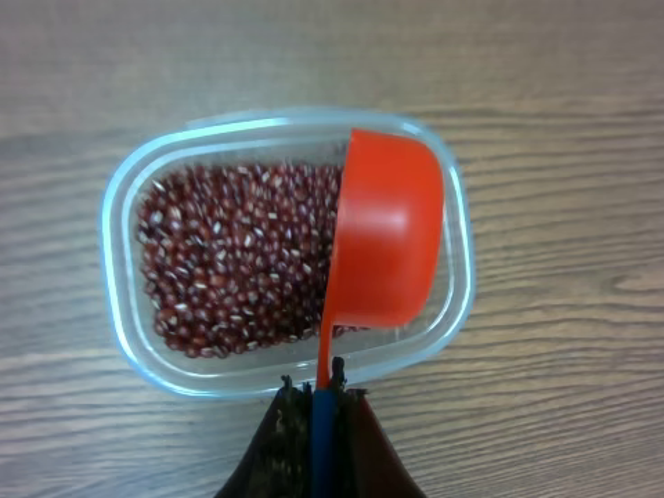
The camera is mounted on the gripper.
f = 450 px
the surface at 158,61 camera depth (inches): 10
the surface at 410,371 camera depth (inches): 11
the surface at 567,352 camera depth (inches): 12
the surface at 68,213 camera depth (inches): 10
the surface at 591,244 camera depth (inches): 12
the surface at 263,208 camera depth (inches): 9
